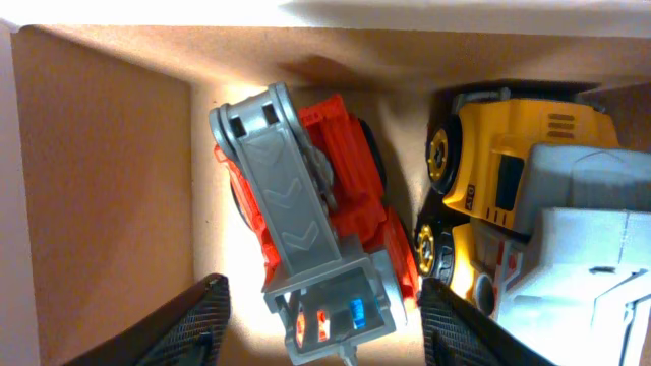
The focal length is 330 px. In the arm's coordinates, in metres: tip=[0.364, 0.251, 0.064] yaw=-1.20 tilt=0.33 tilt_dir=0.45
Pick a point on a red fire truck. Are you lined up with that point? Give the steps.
Red fire truck: pixel (306, 215)
Spot straight below the gripper: (322, 289)
Offset right in the picture ≈ -0.005 m
Offset up in the picture ≈ 0.024 m
Picture right, in the arm's axes = (cos(yaw), sin(yaw)) = (cos(-1.20), sin(-1.20)) = (0.362, -0.932)
Picture up, in the arm's axes = (-sin(yaw), cos(yaw)) = (0.932, 0.362)
Move = offset right × picture right + offset up × picture up = -0.005 × (0.362, -0.932) + 0.024 × (0.932, 0.362) = (0.021, 0.013) m
Goal = tip + move = (0.364, 0.251) + (0.021, 0.013) = (0.385, 0.264) m
Length of the move = √(0.021² + 0.013²) = 0.025 m
Lined up (within 0.02 m)? 0.025 ≥ 0.02, so no
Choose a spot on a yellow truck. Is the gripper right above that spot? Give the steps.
Yellow truck: pixel (509, 153)
Spot straight below the gripper: (322, 289)
Offset right in the picture ≈ 0.060 m
Offset up in the picture ≈ 0.043 m
Picture right, in the arm's axes = (cos(yaw), sin(yaw)) = (cos(-1.20), sin(-1.20)) = (0.362, -0.932)
Picture up, in the arm's axes = (-sin(yaw), cos(yaw)) = (0.932, 0.362)
Move = offset right × picture right + offset up × picture up = 0.060 × (0.362, -0.932) + 0.043 × (0.932, 0.362) = (0.062, -0.040) m
Goal = tip + move = (0.364, 0.251) + (0.062, -0.040) = (0.426, 0.211) m
Length of the move = √(0.062² + (-0.040)²) = 0.074 m
Lined up (within 0.02 m)? 0.074 ≥ 0.02, so no
